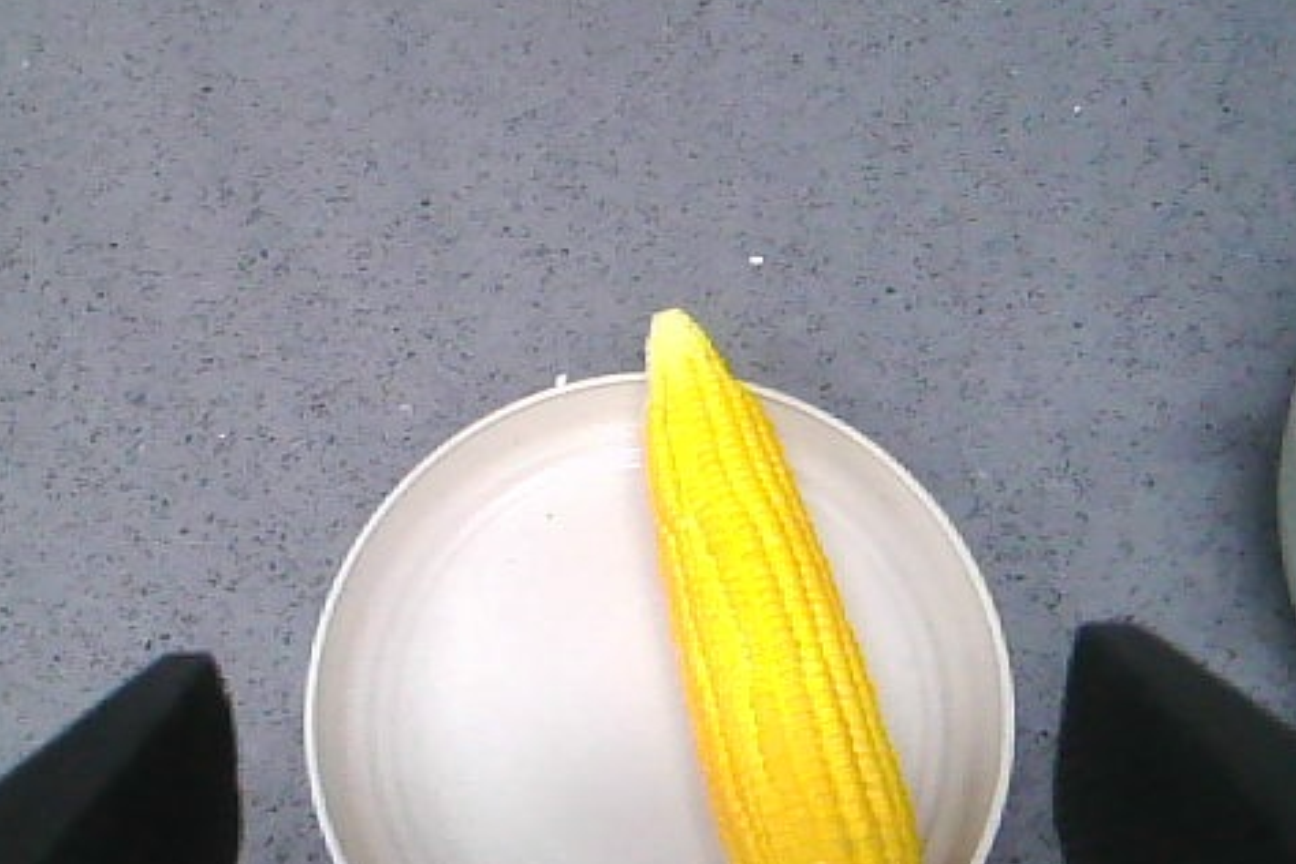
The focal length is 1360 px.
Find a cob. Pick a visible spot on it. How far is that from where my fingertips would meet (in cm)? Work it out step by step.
Where the fingertips would meet: pixel (646, 727), depth ≈ 12.0 cm
Cob: pixel (813, 807), depth ≈ 33.7 cm
Ahead = object depth - fingertip depth = 33.7 - 12.0 = 21.7 cm
Right of the fingertips ≈ 4.2 cm
Down from the fingertips ≈ 7.4 cm
Distance = √(ahead² + right² + down²) = √(21.7² + 4.2² + 7.4²) = 23.3 cm
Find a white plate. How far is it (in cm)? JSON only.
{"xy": [507, 788], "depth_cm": 38.3}
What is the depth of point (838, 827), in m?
0.335
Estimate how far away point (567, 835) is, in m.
0.376
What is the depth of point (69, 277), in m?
0.493
